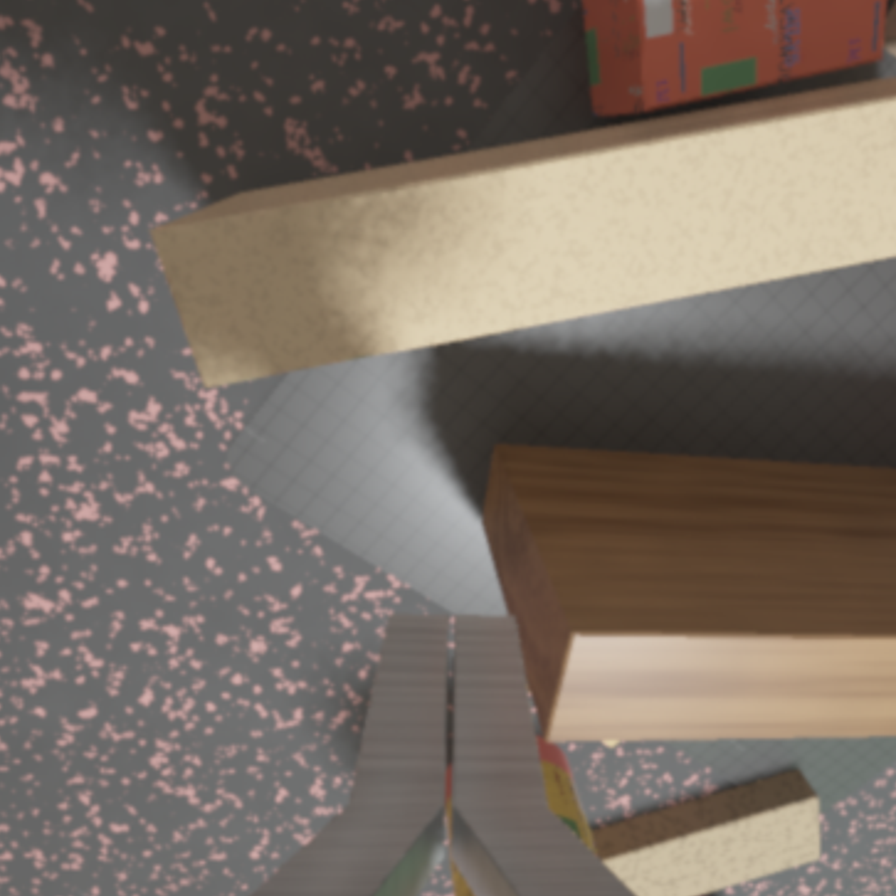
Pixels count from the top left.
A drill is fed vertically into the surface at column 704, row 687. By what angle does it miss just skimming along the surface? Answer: ~90°
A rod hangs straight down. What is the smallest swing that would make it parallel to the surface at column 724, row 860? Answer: ~90°
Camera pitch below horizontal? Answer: ~63°
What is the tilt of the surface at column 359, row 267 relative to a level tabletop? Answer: ~0°
